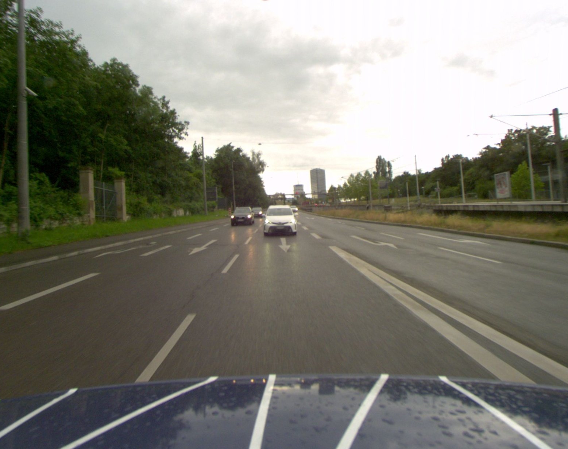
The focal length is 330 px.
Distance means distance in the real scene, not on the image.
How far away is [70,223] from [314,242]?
1440 centimetres

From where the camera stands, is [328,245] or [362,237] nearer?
[328,245]

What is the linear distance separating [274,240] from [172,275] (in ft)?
26.5

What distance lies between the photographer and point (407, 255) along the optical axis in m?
10.5

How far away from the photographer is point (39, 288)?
24.0ft

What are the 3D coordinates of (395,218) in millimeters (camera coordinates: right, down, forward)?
(7880, -459, 23969)

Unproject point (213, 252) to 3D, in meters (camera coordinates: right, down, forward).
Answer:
(-2.65, 1.03, 12.39)

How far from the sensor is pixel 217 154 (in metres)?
78.4

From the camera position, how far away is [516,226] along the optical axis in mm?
13980

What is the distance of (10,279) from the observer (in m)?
8.48

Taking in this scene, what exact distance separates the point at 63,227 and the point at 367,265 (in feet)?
54.7

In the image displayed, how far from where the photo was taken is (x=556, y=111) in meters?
20.3

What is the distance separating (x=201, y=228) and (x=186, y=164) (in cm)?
2739

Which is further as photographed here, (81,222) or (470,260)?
(81,222)

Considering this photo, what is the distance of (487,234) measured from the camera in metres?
14.4

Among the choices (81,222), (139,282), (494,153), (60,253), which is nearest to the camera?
(139,282)

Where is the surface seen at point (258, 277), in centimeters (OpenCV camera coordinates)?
(-63, 124, 796)

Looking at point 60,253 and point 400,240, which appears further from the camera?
point 400,240

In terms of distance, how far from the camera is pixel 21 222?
1282 cm

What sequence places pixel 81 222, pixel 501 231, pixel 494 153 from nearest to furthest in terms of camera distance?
pixel 501 231 < pixel 81 222 < pixel 494 153

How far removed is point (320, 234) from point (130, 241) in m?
9.71

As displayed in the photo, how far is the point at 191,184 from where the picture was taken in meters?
50.1

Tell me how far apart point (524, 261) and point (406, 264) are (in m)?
3.04
